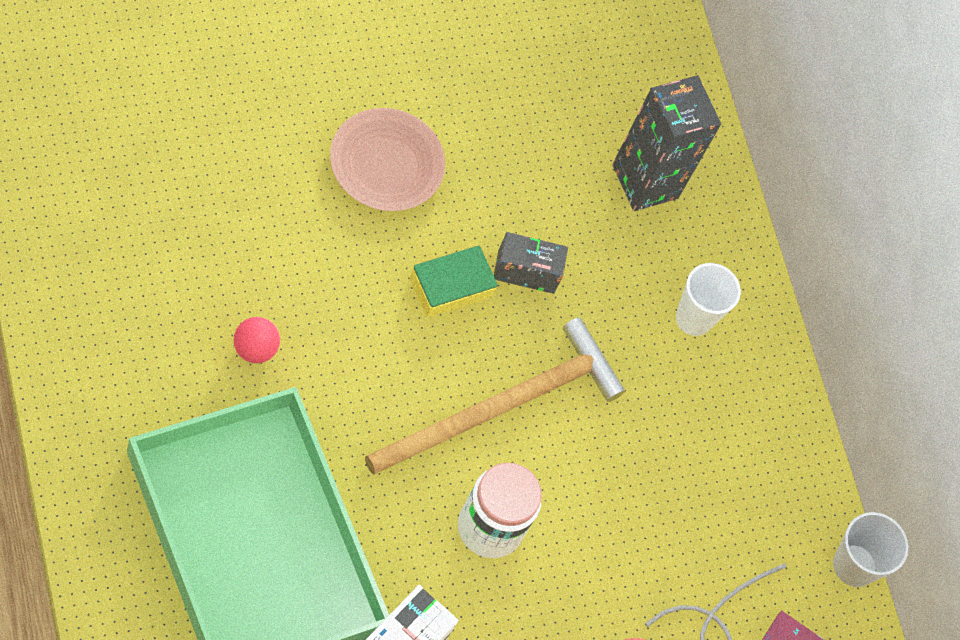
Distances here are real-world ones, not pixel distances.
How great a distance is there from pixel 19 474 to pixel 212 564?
82.7 cm

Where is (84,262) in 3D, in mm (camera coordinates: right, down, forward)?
(-485, -70, 3048)

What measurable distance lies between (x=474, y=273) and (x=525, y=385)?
0.516ft

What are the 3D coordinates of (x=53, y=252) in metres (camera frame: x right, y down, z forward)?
(-0.522, -0.083, 3.046)

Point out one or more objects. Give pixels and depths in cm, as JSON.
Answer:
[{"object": "cup", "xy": [706, 298], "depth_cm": 317.1}, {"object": "jar", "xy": [500, 510], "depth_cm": 288.4}]

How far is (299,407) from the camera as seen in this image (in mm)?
2973

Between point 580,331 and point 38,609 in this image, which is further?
point 38,609

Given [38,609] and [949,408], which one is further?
[38,609]

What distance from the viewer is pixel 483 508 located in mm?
2887

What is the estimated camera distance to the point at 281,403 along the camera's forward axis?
2.998 meters

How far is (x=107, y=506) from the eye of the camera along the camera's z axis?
2924mm

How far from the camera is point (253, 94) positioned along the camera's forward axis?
3.191 metres

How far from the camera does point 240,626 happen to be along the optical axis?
289.1 cm

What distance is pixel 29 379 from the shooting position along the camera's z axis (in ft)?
9.748

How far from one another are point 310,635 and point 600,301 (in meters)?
0.587

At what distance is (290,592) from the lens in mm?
2920

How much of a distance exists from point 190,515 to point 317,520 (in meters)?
0.151

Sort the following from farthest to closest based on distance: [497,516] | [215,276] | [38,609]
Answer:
1. [38,609]
2. [215,276]
3. [497,516]
